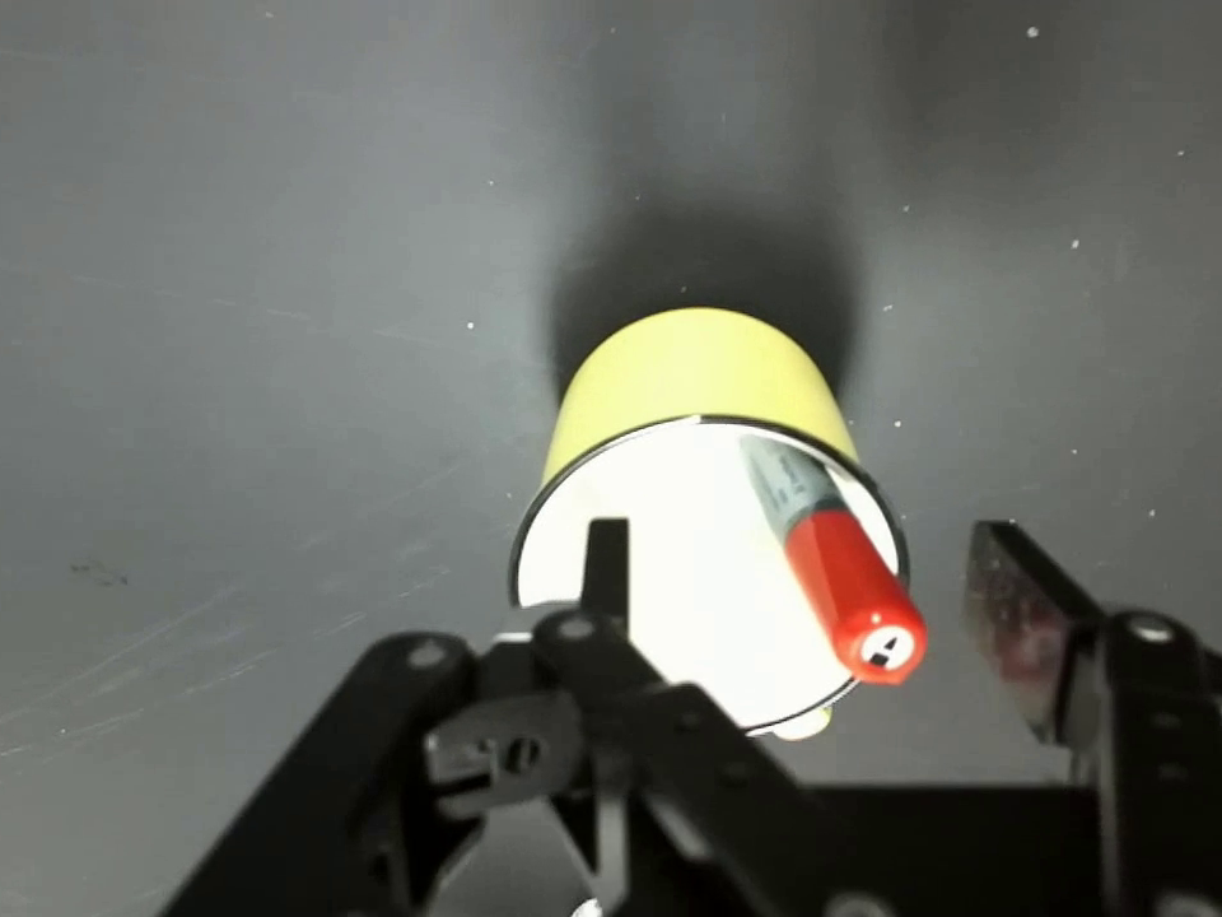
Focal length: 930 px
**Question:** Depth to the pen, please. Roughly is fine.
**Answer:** It's 18 centimeters away.

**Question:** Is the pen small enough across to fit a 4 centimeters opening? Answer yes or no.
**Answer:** Yes.

